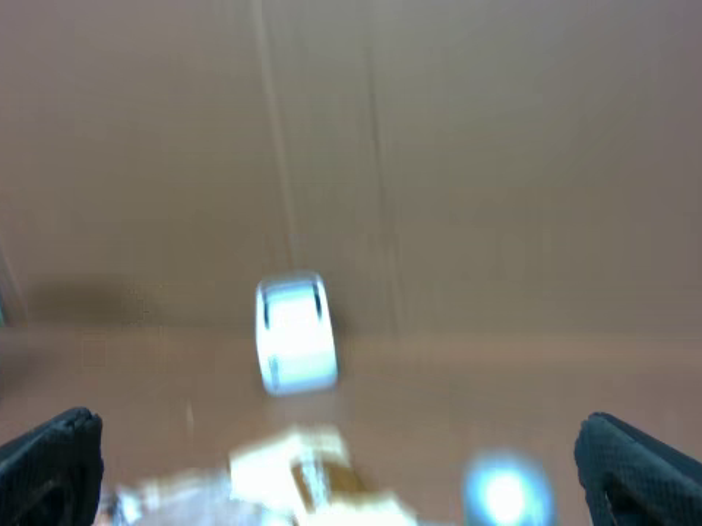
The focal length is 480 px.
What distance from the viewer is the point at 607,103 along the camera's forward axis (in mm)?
506

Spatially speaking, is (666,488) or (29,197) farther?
(29,197)

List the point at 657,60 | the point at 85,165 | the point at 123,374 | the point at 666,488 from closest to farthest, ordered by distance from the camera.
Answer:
the point at 666,488
the point at 657,60
the point at 123,374
the point at 85,165

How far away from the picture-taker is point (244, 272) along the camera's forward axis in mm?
723

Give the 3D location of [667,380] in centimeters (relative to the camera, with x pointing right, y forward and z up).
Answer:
(32.2, 47.8, -12.0)

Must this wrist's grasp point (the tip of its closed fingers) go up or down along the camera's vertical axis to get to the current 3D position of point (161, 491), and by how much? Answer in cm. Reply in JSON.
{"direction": "down", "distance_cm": 15.0}

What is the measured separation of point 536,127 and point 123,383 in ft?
1.983

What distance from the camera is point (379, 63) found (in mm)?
570

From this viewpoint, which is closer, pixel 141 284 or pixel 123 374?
pixel 123 374

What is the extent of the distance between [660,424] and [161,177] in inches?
27.41

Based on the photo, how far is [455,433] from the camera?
17.49 inches

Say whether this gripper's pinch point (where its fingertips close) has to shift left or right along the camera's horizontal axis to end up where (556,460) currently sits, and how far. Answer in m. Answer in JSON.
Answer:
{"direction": "right", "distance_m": 0.171}

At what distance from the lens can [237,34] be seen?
0.616 meters

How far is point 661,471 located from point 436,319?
579 mm

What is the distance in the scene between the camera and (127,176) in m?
0.742

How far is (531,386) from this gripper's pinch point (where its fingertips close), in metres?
0.458

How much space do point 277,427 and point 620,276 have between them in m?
0.426

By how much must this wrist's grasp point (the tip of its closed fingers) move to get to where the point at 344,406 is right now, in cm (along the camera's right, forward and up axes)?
(-0.7, 41.2, -11.9)

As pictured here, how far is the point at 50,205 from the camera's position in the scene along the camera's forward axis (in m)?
0.814

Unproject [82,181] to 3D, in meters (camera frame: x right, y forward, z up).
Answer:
(-0.442, 0.776, 0.134)

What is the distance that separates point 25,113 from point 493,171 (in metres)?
0.748

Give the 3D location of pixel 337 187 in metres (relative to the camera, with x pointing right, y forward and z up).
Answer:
(-0.019, 0.635, 0.101)

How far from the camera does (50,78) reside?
2.414 feet

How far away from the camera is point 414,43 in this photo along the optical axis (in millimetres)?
550

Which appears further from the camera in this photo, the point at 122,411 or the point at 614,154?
the point at 122,411

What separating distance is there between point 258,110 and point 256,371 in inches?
13.67

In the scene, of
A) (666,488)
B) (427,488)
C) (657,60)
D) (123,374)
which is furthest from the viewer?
(123,374)
